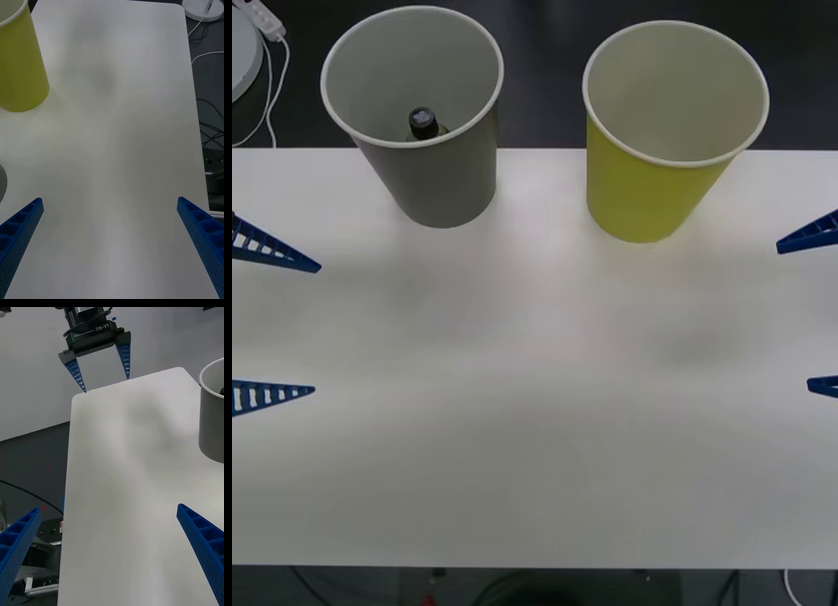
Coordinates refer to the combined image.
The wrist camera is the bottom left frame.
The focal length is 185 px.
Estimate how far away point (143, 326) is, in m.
1.52
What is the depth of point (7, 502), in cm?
162.0
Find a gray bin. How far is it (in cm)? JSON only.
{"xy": [212, 419], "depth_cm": 45.0}
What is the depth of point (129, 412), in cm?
79.9
